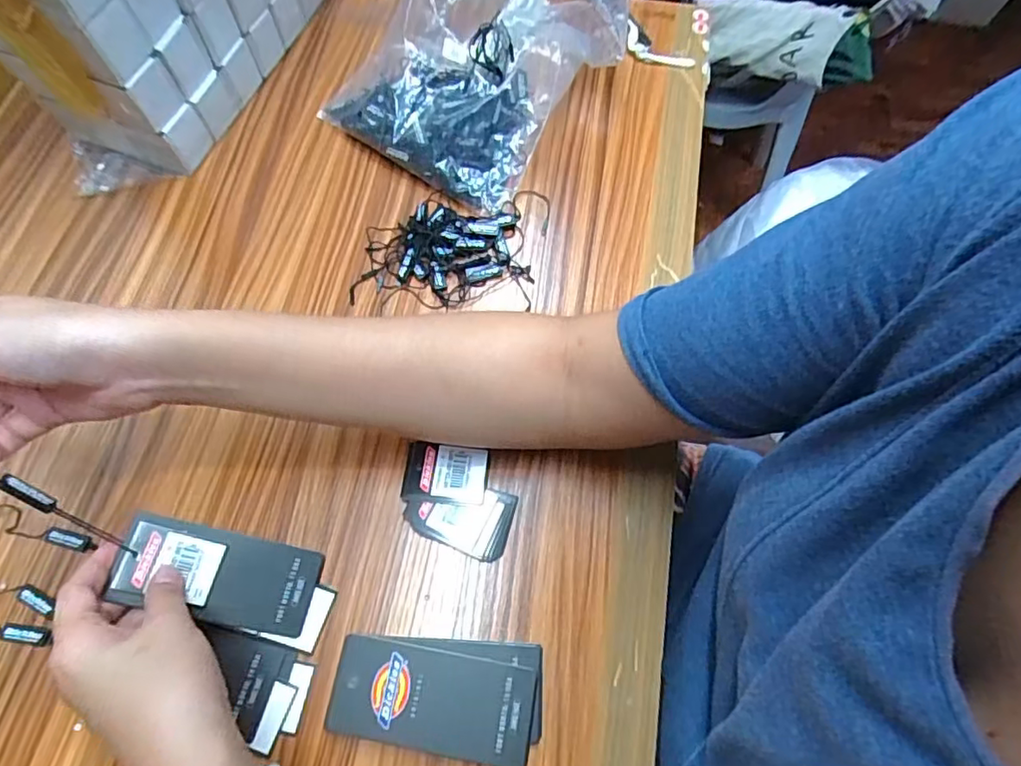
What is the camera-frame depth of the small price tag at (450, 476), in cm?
37.4
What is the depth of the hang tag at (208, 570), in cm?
33.6
